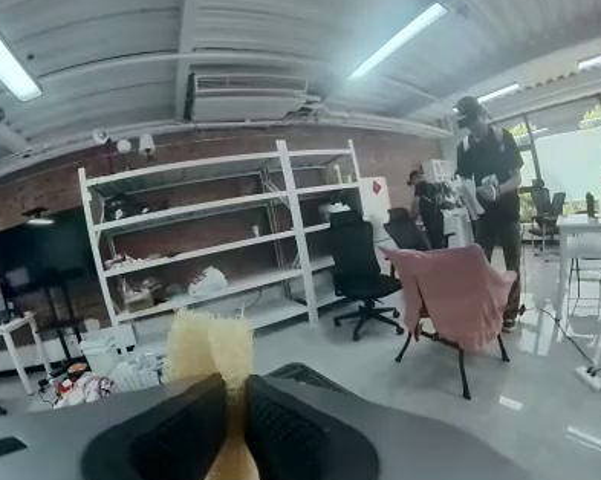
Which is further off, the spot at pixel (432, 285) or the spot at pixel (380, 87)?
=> the spot at pixel (380, 87)
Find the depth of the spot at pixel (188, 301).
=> 1.86 metres
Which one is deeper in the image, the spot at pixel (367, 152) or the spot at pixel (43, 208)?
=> the spot at pixel (367, 152)
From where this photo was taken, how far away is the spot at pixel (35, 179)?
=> 1.52 metres
